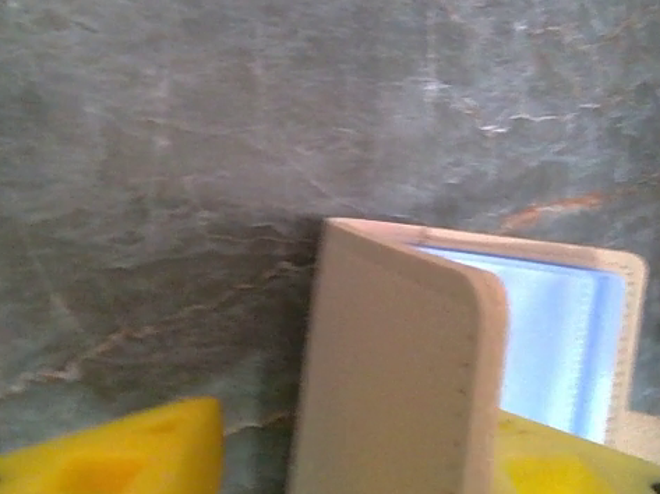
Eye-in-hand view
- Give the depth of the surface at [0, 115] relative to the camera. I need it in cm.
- 9.0 centimeters
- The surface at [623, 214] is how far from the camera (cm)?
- 20.6 centimeters
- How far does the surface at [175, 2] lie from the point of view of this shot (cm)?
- 10.3 centimeters
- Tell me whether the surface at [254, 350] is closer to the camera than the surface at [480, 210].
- Yes
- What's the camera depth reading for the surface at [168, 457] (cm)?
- 7.2 centimeters
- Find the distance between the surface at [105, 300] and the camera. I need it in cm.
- 10.5 centimeters
